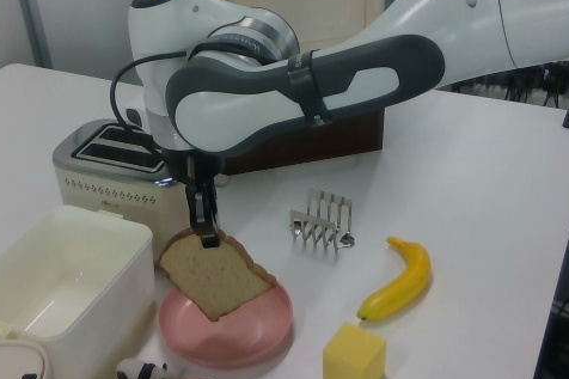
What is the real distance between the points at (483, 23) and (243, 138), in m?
0.228
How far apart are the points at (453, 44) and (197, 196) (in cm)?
37.4
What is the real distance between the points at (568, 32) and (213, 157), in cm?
40.6
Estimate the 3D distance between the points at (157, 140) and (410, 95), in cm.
32.0
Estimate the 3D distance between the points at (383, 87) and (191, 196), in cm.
32.2
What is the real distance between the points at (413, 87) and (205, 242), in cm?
41.1
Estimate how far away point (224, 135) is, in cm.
67.1
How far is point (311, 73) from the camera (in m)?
0.624
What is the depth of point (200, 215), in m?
0.864
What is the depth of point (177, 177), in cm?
86.0
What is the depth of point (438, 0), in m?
0.600
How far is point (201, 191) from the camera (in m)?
0.865
